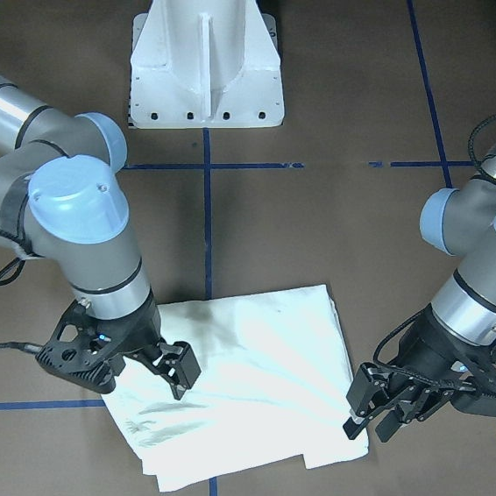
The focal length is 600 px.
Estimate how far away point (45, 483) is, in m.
0.78
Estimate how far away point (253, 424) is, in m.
0.80
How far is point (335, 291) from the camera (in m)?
0.91
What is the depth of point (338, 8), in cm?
117.7
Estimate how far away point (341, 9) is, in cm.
117.5
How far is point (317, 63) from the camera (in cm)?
111.1
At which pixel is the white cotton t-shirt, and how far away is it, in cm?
(275, 368), 82.3 cm
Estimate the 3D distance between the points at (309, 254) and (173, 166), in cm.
27.3
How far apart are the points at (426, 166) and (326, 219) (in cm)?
20.6
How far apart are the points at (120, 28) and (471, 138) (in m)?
0.66
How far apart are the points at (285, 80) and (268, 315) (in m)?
0.47
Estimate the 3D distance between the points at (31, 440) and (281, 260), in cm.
44.0
